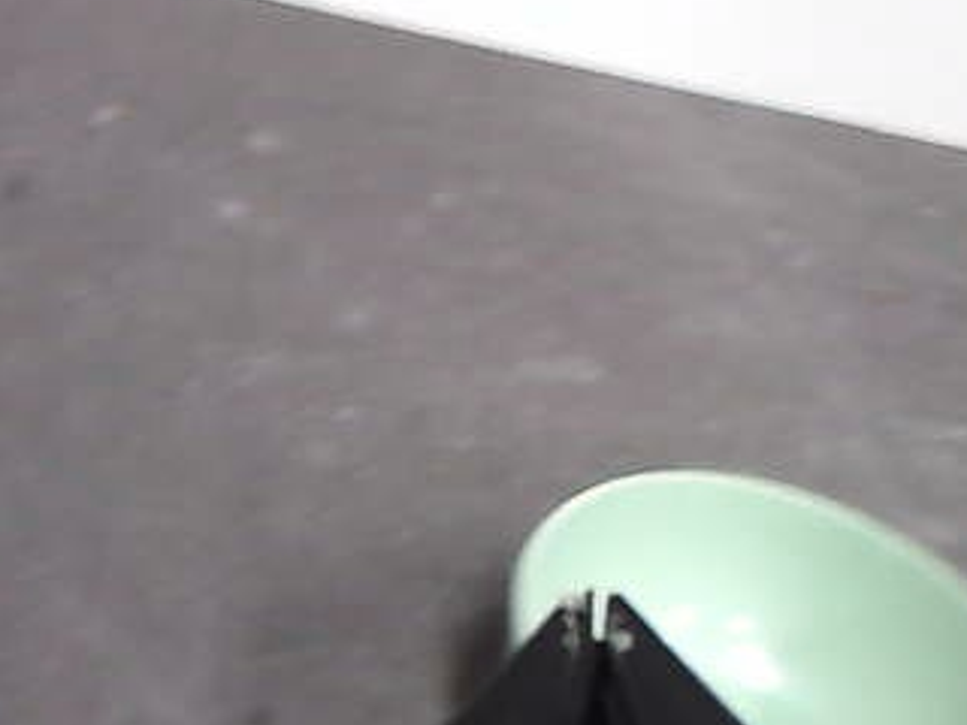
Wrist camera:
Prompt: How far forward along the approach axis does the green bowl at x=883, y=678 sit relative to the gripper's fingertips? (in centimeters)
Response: 20.1

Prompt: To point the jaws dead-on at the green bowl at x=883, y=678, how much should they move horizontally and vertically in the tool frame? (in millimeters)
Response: right: 78 / down: 136

